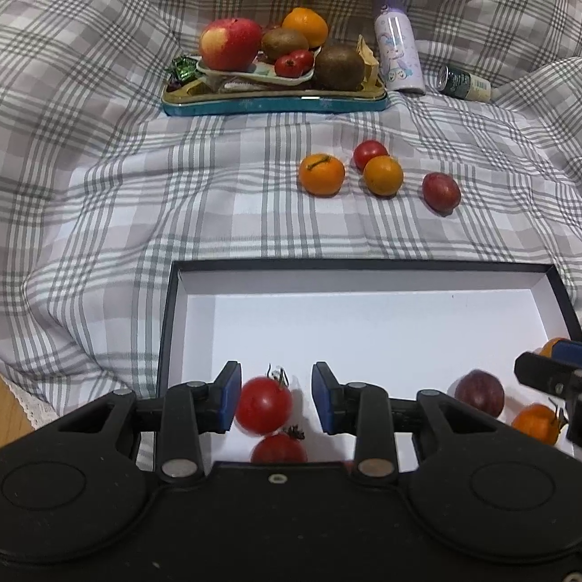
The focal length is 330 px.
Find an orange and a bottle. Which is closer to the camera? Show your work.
Orange: pixel (322, 172), depth ~ 28.6 cm
Bottle: pixel (400, 63), depth ~ 41.2 cm
Comparison: 28.6 < 41.2
Answer: orange
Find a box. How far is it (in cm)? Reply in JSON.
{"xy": [404, 328], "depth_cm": 24.4}
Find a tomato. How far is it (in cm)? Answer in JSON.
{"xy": [265, 401], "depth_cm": 18.4}
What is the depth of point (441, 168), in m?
0.330
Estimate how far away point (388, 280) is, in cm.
24.5
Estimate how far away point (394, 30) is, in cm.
39.7
